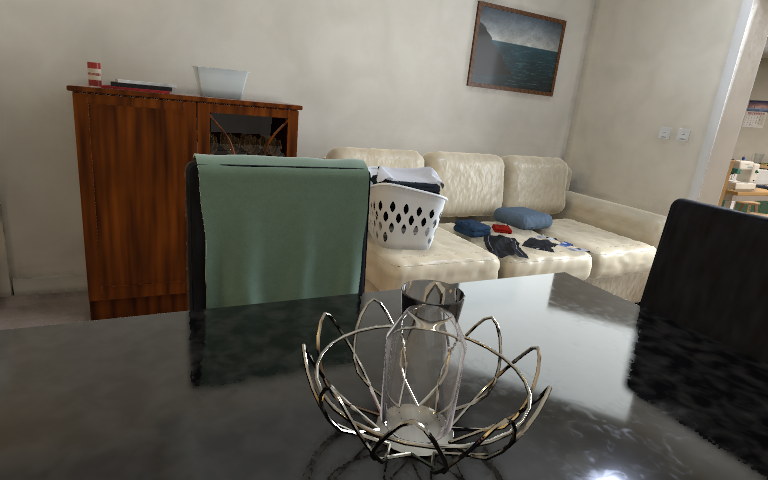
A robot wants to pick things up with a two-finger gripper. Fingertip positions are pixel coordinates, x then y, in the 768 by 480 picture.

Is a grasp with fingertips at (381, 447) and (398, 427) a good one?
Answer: Yes

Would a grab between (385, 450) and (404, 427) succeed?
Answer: Yes

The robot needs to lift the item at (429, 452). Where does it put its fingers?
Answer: [[405, 460], [444, 420]]

